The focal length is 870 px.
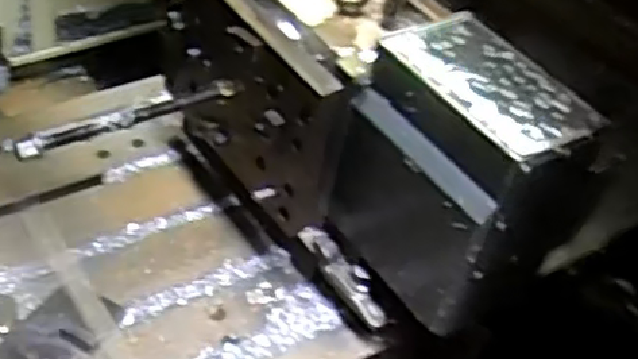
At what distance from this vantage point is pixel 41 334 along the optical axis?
0.894m

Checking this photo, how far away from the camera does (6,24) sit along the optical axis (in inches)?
67.03

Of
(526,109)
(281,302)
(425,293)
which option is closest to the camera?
(526,109)

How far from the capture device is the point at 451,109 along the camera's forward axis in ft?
2.594

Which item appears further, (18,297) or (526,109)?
(18,297)

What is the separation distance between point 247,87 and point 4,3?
940 mm

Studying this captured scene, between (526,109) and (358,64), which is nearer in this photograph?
(526,109)

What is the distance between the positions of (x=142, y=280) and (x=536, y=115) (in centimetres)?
45.9

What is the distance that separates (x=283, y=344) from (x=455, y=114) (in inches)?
12.86

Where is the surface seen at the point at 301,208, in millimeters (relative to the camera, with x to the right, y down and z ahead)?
(-20, 31, 933)

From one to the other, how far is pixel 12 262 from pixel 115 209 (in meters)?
0.147

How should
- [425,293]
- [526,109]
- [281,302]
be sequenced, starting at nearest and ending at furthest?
1. [526,109]
2. [425,293]
3. [281,302]

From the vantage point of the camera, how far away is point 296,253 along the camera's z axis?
1.018m

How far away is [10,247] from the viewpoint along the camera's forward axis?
978 millimetres

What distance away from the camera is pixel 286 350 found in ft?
3.097

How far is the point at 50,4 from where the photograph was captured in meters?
1.735

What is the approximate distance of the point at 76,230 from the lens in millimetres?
1020

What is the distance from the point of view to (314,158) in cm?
90.8

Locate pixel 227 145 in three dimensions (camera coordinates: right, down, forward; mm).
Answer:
(-105, -39, 992)

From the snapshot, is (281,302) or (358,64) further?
(281,302)

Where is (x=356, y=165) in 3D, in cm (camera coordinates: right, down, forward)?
(3.9, -1.5, 94.0)

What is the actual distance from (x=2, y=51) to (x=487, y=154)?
1.254 m

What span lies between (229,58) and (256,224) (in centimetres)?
22.1
